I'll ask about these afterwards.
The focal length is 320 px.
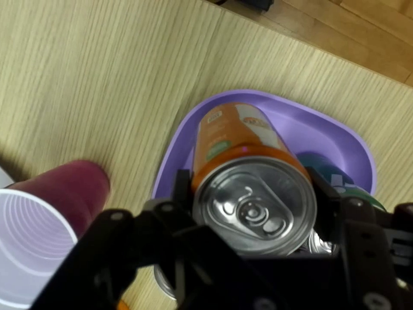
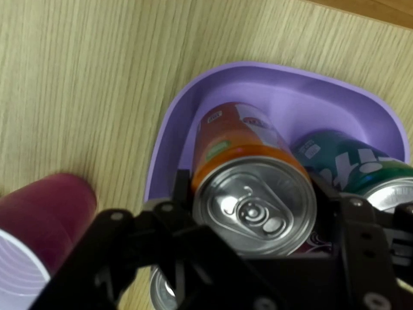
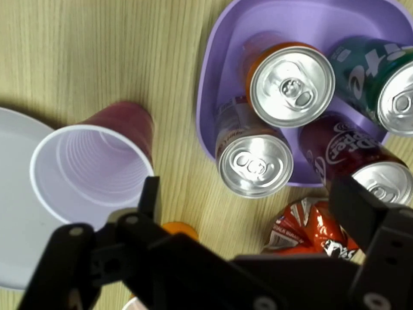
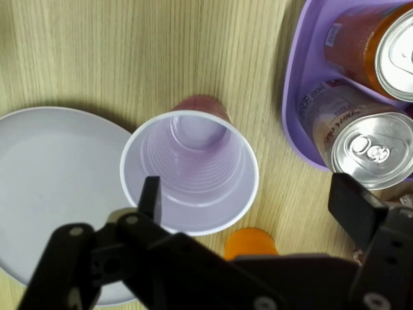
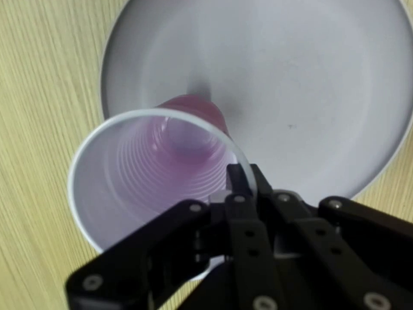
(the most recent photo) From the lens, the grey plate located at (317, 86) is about 27cm away.
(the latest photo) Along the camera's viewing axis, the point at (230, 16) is 26cm out.
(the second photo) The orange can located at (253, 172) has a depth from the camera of 14cm.
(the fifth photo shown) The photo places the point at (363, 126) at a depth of 28cm.
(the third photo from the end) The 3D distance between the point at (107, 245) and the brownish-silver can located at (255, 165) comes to 14cm.
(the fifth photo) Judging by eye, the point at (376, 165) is 30cm from the camera.
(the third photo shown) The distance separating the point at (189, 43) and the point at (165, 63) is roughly 3cm.
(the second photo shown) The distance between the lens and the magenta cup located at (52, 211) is 20cm.
